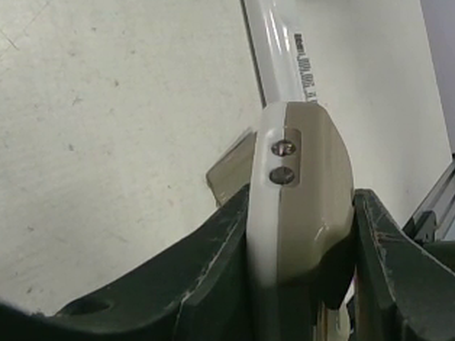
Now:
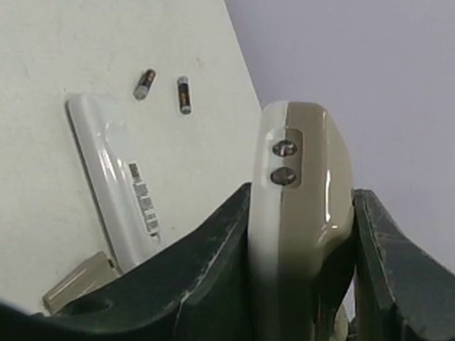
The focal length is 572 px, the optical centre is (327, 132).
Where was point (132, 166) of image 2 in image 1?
[297, 36]
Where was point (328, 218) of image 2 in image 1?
moved
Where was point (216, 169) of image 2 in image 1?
[370, 40]
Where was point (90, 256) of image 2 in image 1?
[247, 134]
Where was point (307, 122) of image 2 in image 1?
moved
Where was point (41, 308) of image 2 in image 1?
[204, 186]
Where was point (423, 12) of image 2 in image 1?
out of view
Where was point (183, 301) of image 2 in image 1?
on the gripper
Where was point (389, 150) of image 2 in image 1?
out of view
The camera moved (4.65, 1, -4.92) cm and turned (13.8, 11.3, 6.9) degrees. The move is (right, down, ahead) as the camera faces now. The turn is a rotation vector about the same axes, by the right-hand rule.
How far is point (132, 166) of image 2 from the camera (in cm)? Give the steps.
Match in image 1: (297, 36)
Lens distortion: small
Corrected for the turn = (297, 36) rotated by (-13.8, -11.3, -6.9) degrees = (179, 185)
Parallax in x = 179 − 132 = 47 px
Pixels from centre = 179 − 327 = -148 px
Depth = (focal length × move right − pixels from centre × move ahead) / parallax = (572 × 4.65 − (-148) × (-4.92)) / 47 = (2659.8 − 728.16) / 47 = 1931.64 / 47 = 41.1 cm
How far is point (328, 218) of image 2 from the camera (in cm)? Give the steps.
Match in image 1: it moved, so can't triangulate
Estimated depth ≈ 10.9 cm
